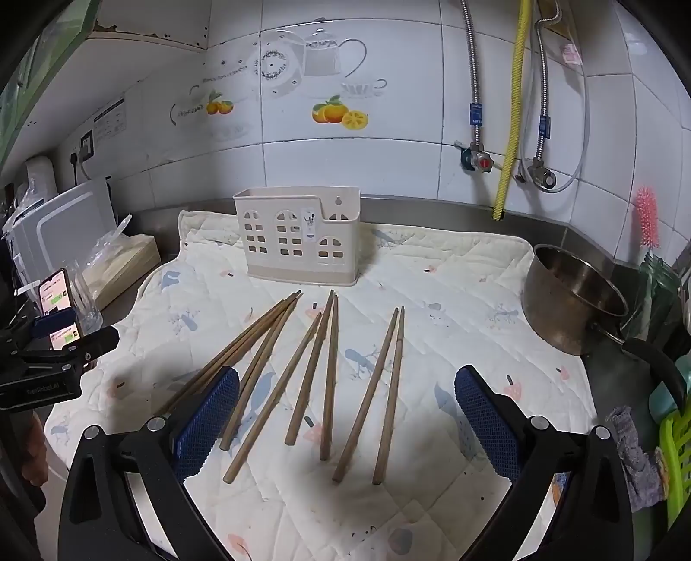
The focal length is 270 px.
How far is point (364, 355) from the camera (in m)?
0.29
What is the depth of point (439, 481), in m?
0.17
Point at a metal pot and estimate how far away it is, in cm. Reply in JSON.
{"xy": [572, 306], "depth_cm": 24.2}
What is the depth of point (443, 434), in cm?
20.5
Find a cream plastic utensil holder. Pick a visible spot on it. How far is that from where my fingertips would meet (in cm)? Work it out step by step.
Where the fingertips would meet: at (346, 367), depth ≈ 12.9 cm
Cream plastic utensil holder: at (301, 234), depth ≈ 37.6 cm
Ahead = object depth − fingertip depth = 37.6 − 12.9 = 24.7 cm
Right of the fingertips ≈ -6.4 cm
Down from the fingertips ≈ -12.2 cm
Straight-line distance = √(ahead² + right² + down²) = √(24.7² + (-6.4)² + (-12.2)²) = 28.3 cm
